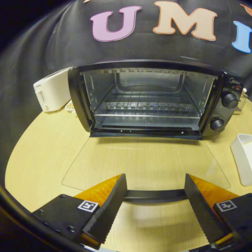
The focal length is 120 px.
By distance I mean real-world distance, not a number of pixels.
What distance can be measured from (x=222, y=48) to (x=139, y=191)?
85.6 cm

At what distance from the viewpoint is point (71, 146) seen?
30.2cm

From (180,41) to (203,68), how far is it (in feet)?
1.72

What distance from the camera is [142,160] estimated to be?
24.4 cm

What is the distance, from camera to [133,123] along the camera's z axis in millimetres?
285

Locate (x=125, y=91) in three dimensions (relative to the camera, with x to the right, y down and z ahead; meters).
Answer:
(-0.006, -0.138, 0.409)

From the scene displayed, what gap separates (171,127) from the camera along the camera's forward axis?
0.854 feet

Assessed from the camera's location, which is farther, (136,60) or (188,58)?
(188,58)

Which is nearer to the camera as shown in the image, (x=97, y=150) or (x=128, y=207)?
(x=128, y=207)

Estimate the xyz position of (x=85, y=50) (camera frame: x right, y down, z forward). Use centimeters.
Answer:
(-28.5, -50.4, 56.1)

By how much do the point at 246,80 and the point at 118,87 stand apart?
0.85 meters

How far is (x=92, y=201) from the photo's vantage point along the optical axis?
8.2 centimetres

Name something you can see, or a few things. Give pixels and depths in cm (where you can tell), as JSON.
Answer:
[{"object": "door handle", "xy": [155, 194], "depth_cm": 14.8}, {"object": "toaster oven", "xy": [151, 99], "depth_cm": 36.5}, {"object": "table", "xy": [42, 153]}, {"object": "white holder", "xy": [242, 164], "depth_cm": 15.1}]

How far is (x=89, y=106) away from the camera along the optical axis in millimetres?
253

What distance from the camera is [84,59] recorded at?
60.1 centimetres

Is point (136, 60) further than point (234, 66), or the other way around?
point (234, 66)

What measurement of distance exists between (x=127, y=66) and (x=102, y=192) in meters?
0.20

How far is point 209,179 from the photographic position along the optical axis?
0.18 metres
